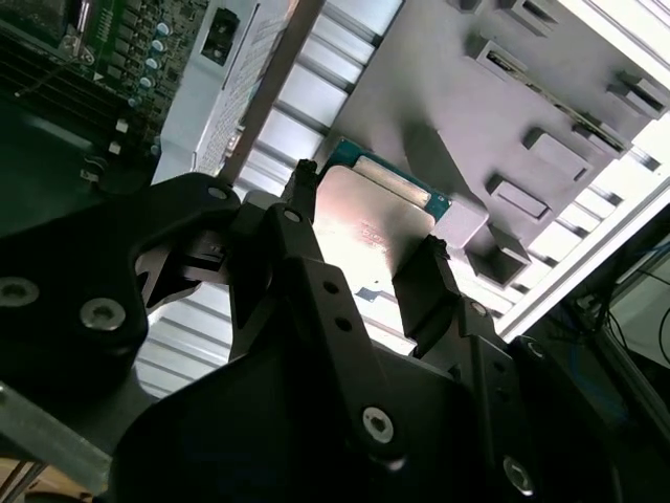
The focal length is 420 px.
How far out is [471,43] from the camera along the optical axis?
0.304m

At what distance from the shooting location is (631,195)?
372 mm

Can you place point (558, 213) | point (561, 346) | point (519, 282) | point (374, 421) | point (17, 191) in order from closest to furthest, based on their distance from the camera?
point (374, 421) → point (17, 191) → point (558, 213) → point (519, 282) → point (561, 346)

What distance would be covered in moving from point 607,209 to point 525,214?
87 mm

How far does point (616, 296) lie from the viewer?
1.286 m

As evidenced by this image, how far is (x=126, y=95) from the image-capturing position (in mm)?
317

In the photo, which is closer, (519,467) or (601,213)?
(519,467)

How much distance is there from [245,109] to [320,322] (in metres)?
0.261

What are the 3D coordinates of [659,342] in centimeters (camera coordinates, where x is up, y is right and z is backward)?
(-31.5, 110.6, -139.3)

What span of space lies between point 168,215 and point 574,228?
1.323ft

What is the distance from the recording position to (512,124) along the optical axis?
334mm

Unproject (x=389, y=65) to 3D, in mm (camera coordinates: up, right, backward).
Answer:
(140, 43, -315)

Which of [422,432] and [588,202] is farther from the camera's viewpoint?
[588,202]

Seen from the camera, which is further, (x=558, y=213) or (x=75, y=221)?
(x=558, y=213)

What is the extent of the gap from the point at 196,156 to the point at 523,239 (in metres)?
0.318

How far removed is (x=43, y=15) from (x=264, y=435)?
35.4cm

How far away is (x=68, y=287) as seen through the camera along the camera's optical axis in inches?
2.54

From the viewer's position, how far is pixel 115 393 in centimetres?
6.3

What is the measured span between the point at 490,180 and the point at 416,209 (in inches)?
9.89

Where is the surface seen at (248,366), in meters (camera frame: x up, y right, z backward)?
(-0.020, -0.015, -0.071)

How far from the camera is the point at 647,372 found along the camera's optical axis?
1540mm

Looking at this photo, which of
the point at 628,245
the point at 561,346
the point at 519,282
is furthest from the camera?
the point at 561,346

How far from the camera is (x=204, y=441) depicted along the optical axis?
57 mm
